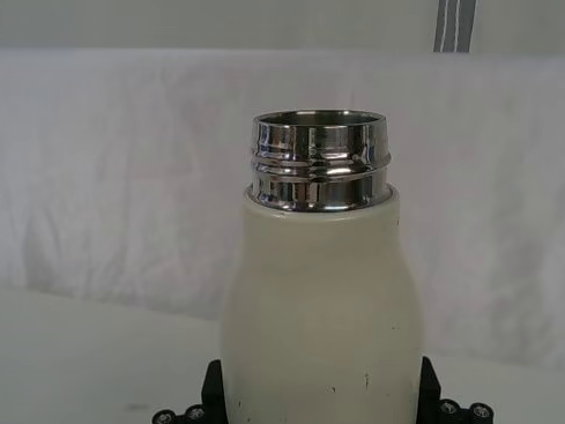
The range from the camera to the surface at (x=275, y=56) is 20.6 inches.
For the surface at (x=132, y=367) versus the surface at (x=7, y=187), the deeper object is the surface at (x=7, y=187).
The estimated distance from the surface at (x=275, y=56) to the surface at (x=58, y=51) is 11.4 inches.
